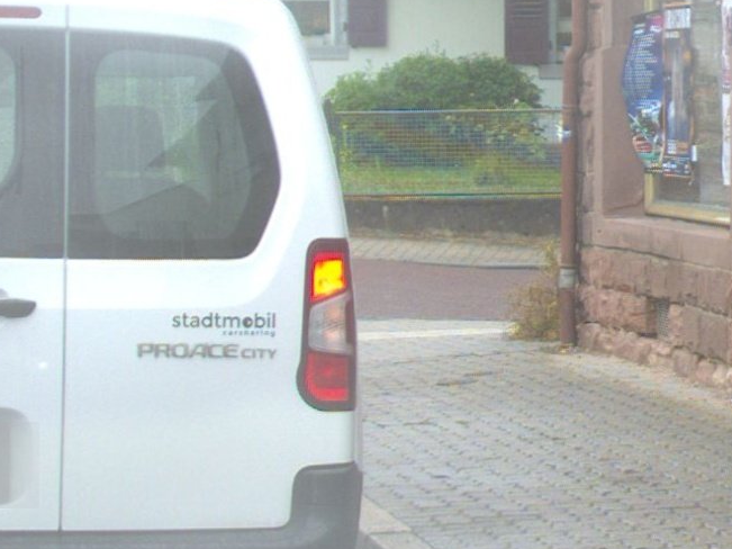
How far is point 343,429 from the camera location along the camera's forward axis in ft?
29.9

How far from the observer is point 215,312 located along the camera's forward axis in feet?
29.6

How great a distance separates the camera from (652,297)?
18884 millimetres

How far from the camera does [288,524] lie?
29.8 feet

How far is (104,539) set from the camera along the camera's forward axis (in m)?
8.98

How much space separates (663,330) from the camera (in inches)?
737
